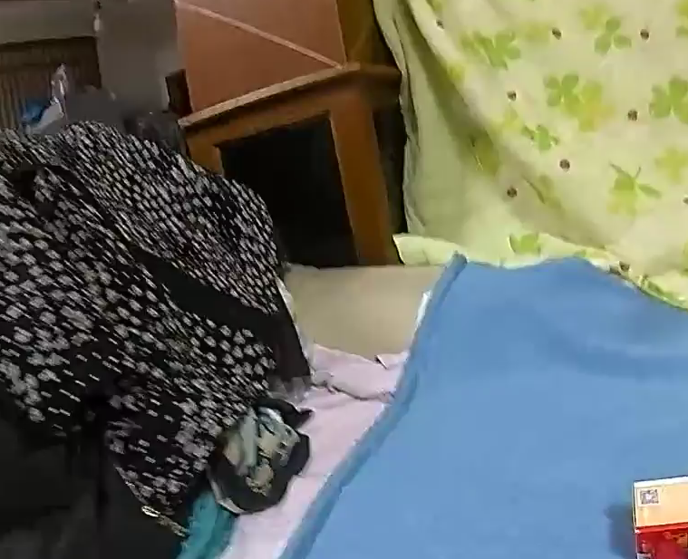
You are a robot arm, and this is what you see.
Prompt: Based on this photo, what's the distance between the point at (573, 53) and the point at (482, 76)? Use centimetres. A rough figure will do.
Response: 18 cm.

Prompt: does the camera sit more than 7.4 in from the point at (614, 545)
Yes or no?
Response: Yes.

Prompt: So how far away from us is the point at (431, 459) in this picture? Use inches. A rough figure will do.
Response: 20 in.

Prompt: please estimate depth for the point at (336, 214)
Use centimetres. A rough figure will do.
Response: 109 cm.

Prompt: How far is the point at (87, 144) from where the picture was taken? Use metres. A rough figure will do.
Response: 0.87 m.

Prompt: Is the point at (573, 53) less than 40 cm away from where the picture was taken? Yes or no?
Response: No.

